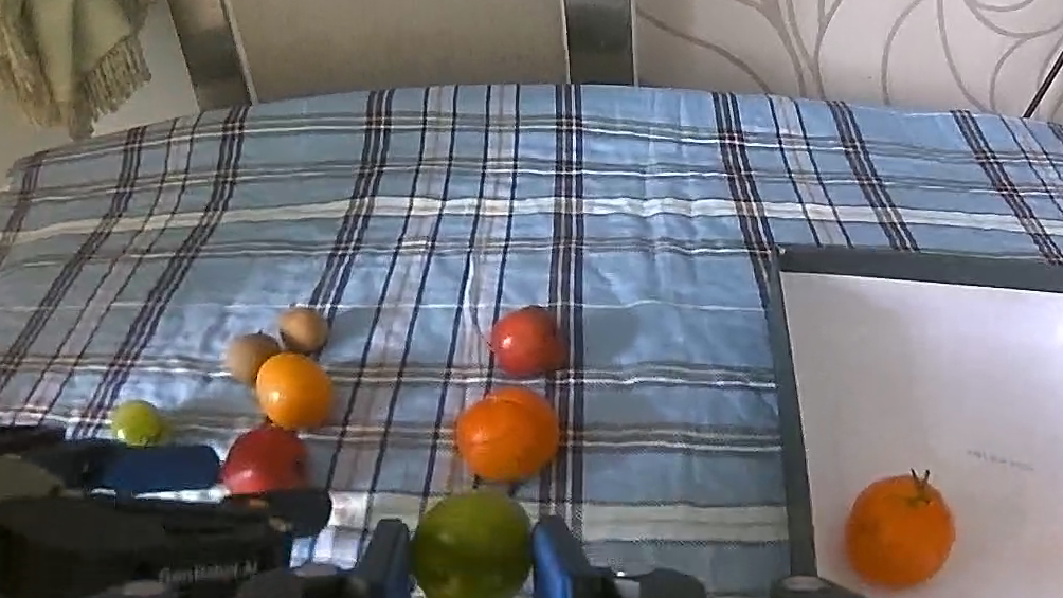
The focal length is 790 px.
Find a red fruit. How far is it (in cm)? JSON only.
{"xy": [526, 341], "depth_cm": 33.9}
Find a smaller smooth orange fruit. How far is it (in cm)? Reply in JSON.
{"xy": [291, 388], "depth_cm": 33.2}
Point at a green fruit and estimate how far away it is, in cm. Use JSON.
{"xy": [473, 537], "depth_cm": 14.5}
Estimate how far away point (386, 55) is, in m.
0.629
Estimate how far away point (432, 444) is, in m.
0.329
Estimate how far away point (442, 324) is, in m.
0.387
